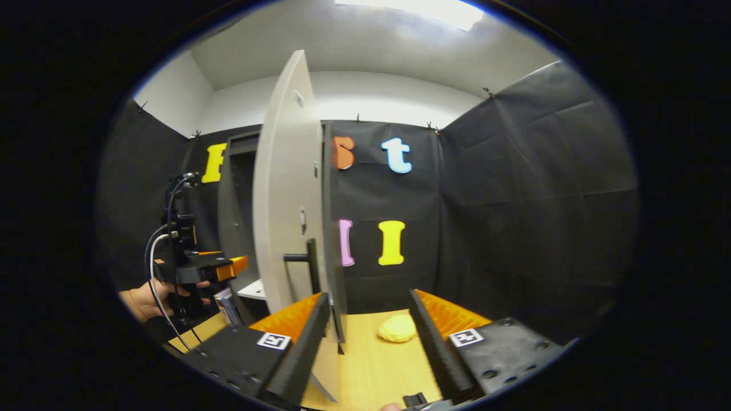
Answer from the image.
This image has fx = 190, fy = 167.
> the depth at the door at (286, 188)?
(A) 33.4 centimetres (B) 17.1 centimetres
B
> If I'm looking through this camera, how far away is the yellow coaster at (398, 328)?
(A) 51.6 centimetres (B) 215.0 centimetres (C) 105.3 centimetres (D) 439.0 centimetres
A
> Does the camera see pixel (285, 202) from a shorter distance than pixel (440, 181)?
(A) No (B) Yes
B
> Pixel (388, 81) and pixel (421, 274): which one is nearer to the camera?
(A) pixel (388, 81) (B) pixel (421, 274)
B
> In this picture, how far from the camera is pixel (265, 250)?
(A) 21.5 centimetres (B) 12.2 centimetres
B
> Of pixel (373, 209) and pixel (259, 282), is the latter farther from the camera?
(A) Yes (B) No
B
